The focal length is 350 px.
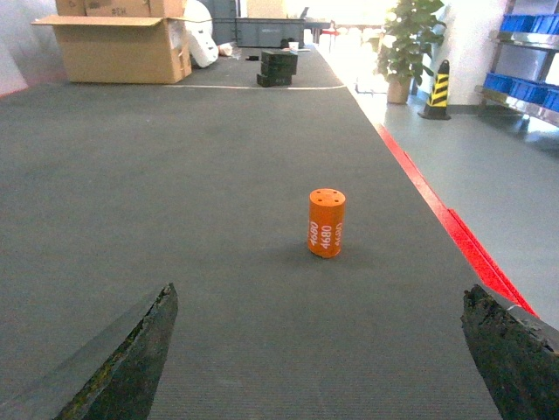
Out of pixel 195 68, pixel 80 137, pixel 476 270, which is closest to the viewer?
pixel 476 270

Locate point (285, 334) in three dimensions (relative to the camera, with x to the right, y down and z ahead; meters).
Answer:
(0.001, 0.117, 0.354)

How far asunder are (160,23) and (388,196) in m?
1.248

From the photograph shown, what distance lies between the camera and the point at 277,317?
37.3 cm

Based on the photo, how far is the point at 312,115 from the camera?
1093 mm

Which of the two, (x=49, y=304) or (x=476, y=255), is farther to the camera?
(x=476, y=255)

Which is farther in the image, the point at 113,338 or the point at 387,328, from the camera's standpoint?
the point at 387,328

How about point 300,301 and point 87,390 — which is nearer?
point 87,390

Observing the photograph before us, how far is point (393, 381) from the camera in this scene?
1.019 ft

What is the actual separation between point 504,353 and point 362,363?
0.870ft

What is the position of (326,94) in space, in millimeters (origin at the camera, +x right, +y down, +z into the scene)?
(162, -478, 1355)

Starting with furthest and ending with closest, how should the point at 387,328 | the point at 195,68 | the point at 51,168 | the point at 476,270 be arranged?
the point at 195,68 → the point at 51,168 → the point at 476,270 → the point at 387,328

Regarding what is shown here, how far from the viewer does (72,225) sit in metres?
0.529

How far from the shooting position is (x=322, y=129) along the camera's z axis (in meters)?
0.969

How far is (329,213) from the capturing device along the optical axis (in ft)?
1.408

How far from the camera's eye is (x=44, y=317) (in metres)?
0.369

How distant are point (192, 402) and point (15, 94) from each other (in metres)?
1.517

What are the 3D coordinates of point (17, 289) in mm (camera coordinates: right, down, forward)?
(-308, 81, 405)

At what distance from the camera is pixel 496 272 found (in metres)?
0.442

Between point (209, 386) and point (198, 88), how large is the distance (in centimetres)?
135.6

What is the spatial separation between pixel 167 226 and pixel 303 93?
1.029m

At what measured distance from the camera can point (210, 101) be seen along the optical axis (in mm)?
1253

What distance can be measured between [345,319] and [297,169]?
0.420 metres
